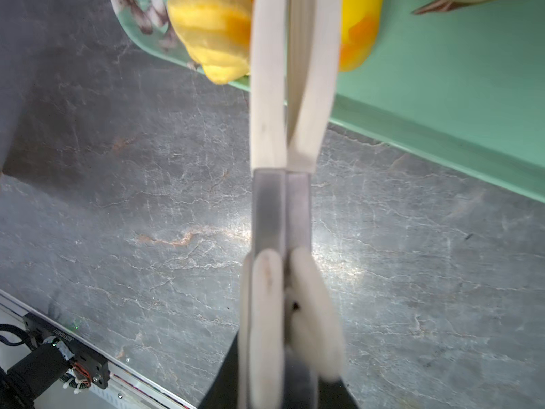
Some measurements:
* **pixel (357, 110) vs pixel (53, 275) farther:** Pixel (53, 275).
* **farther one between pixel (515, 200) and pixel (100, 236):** Pixel (100, 236).
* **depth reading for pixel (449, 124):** 137 millimetres.
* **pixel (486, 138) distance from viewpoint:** 133 millimetres.
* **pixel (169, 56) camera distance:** 169 millimetres.
